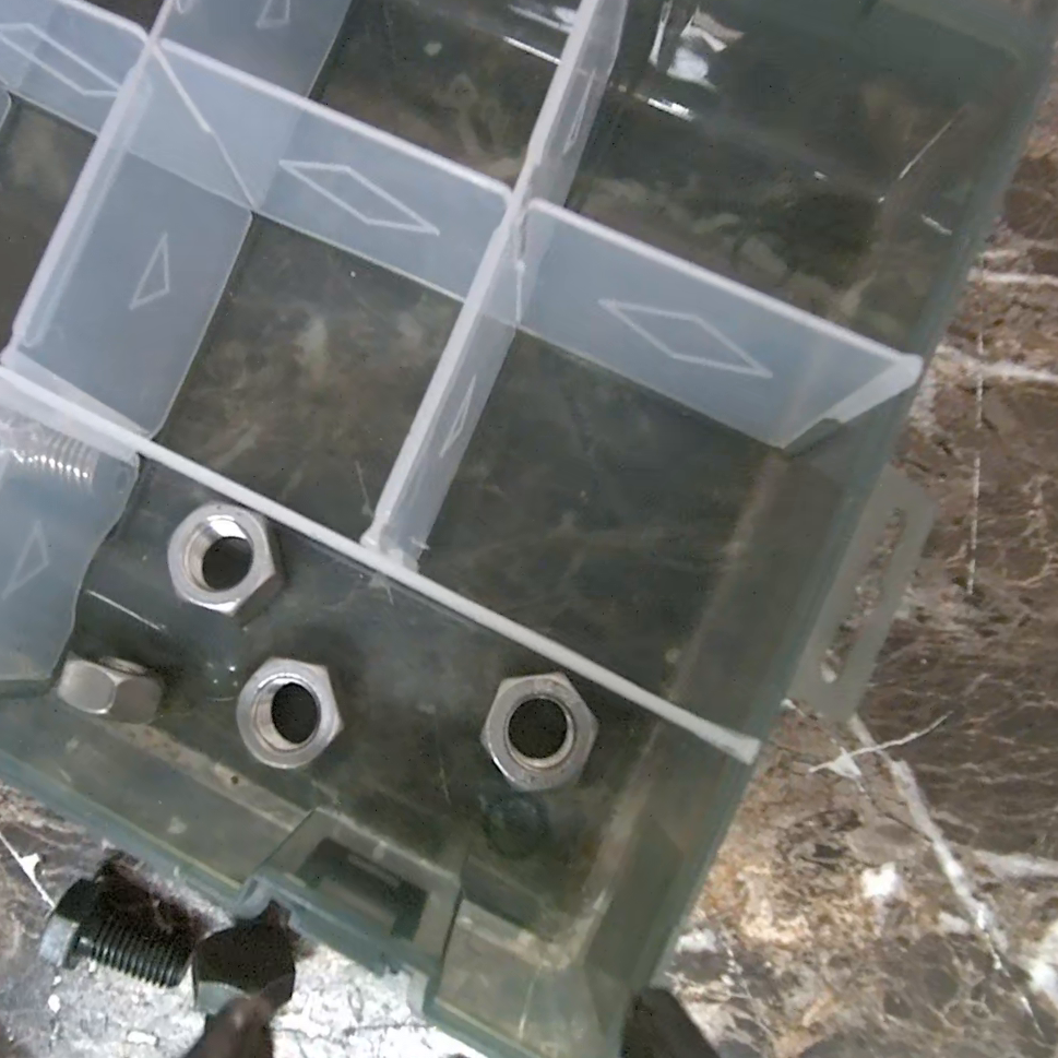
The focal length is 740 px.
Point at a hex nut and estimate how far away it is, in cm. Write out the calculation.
Position in the image: (542, 764)
Edges: (483, 740), (598, 724)
Apparent size = √((598 - 483)² + (740 - 724)²) = 116 px
Physical size ≈ 2.6 cm
Distance from the camera = focal length · physical size / apparent size = 740 · 2.6 / 116 = 16.6 cm
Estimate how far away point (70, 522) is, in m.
0.166
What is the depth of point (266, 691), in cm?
17.4
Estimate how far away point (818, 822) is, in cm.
17.4
